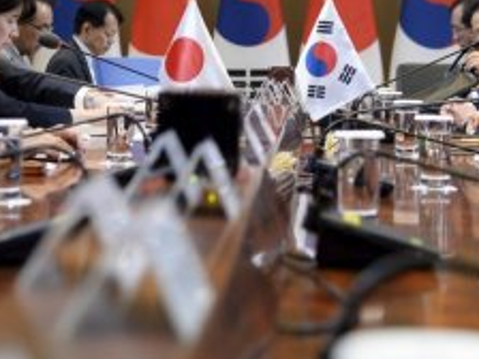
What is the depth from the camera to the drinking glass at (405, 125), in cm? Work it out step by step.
Edge pixels: (407, 99), (403, 155)
Actual size across the view ~ 13.9 cm
Size in the image = sqrt((407 - 403)**2 + (155 - 99)**2) = 56 px
Focal length ~ 1120 px
Depth = focal length * actual size / size in the image = 1120 * 13.9 / 56 = 278.0 cm
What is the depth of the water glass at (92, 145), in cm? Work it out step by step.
Edge pixels: (92, 125), (94, 170)
Actual size across the view ~ 11.6 cm
Size in the image = sqrt((94 - 92)**2 + (170 - 125)**2) = 45 px
Depth = focal length * actual size / size in the image = 1120 * 11.6 / 45 = 288.7 cm
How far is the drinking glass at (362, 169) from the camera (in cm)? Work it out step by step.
Edge pixels: (359, 129), (359, 216)
Actual size across the view ~ 14.1 cm
Size in the image = 216 - 129 = 87 px
Depth = focal length * actual size / size in the image = 1120 * 14.1 / 87 = 181.5 cm
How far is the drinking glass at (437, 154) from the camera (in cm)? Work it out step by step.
Edge pixels: (433, 114), (432, 193)
Actual size across the view ~ 18.6 cm
Size in the image = sqrt((433 - 432)**2 + (193 - 114)**2) = 79 px
Depth = focal length * actual size / size in the image = 1120 * 18.6 / 79 = 263.7 cm
